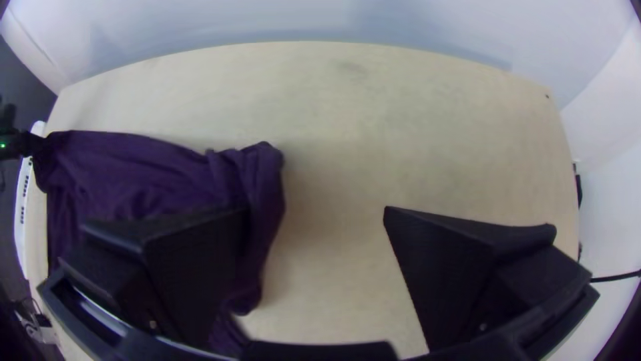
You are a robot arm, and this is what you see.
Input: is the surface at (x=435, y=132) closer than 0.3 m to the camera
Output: yep
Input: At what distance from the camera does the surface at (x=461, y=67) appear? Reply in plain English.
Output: Looks like 0.219 m.
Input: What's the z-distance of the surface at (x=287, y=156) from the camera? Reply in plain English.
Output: Estimated at 0.191 m.
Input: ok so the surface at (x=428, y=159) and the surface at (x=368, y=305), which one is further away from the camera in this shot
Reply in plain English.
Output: The surface at (x=428, y=159) is more distant.
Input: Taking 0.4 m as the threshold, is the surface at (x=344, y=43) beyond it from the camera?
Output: nope
